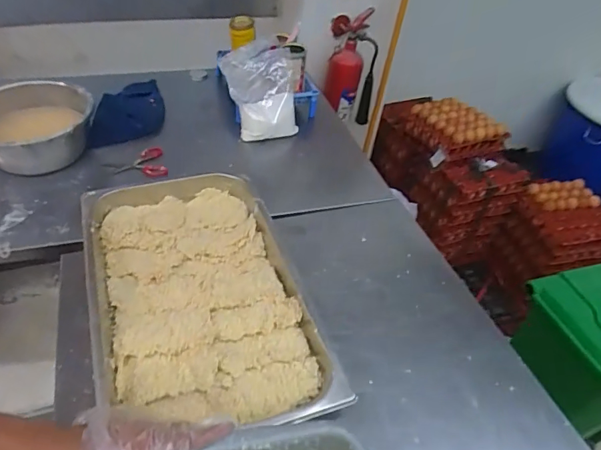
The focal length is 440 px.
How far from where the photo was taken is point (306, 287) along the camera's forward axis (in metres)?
0.82

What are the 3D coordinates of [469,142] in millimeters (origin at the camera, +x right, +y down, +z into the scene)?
(604, -298, 1647)

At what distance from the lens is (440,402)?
2.191ft

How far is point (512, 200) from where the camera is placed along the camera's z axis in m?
1.76

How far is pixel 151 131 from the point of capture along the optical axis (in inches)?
44.25

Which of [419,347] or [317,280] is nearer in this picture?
[419,347]

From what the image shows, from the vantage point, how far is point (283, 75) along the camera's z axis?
1.12m

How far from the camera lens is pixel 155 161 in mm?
1055

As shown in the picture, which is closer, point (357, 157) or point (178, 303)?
point (178, 303)

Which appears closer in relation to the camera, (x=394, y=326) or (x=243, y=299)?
(x=243, y=299)

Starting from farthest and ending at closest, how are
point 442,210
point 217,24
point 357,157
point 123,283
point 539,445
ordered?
point 442,210 → point 217,24 → point 357,157 → point 123,283 → point 539,445

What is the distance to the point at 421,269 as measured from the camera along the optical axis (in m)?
0.87

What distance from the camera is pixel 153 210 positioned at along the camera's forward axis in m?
0.86

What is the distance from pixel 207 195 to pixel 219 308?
0.30 m

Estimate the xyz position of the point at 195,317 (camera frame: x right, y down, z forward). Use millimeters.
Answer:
(-161, 140, 668)

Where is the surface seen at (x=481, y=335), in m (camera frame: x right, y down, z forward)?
(0.298, 0.182, 0.761)

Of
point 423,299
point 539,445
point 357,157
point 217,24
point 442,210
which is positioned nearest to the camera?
point 539,445

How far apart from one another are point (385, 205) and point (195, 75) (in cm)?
75.5

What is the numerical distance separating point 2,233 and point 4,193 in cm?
13.4

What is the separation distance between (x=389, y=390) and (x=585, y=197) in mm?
1517

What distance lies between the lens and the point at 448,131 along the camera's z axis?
1614 millimetres

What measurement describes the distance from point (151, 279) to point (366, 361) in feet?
1.25

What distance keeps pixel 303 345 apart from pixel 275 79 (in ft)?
2.27
